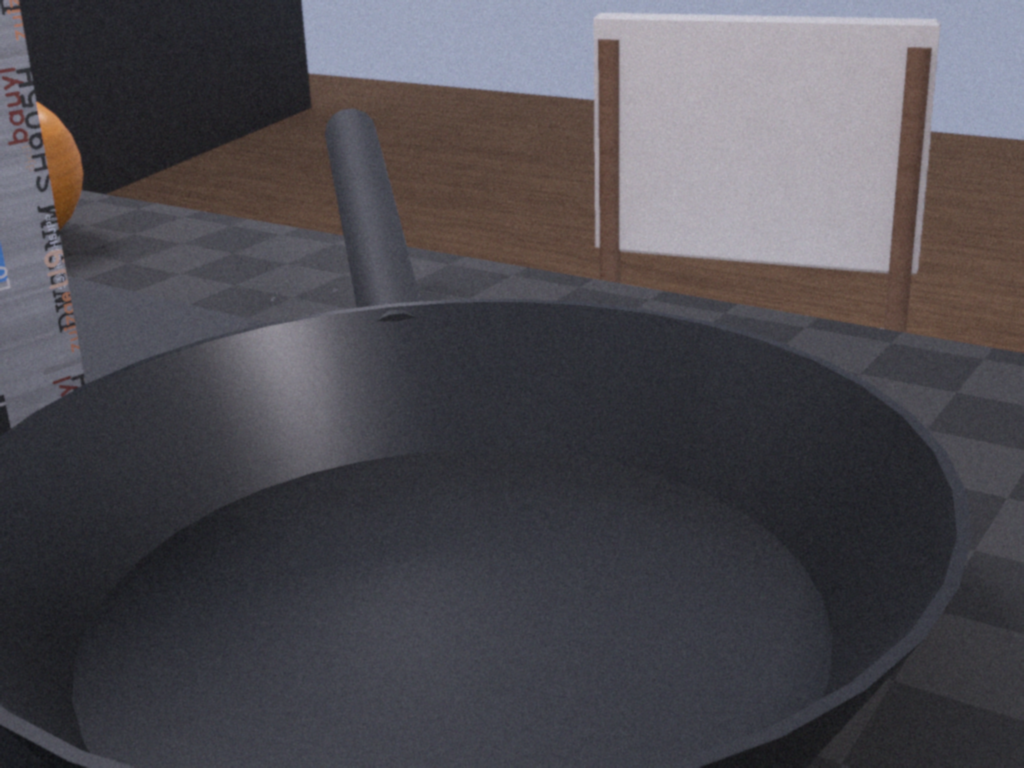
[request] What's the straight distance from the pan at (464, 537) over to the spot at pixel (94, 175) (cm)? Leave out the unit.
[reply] 411.2
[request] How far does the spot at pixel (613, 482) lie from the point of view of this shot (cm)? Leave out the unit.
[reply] 39.6
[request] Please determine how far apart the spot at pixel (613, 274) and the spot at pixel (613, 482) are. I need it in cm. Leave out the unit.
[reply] 141.1
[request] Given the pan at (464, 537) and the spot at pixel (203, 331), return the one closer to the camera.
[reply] pan at (464, 537)
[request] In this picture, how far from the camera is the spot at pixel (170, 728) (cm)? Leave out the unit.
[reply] 29.5
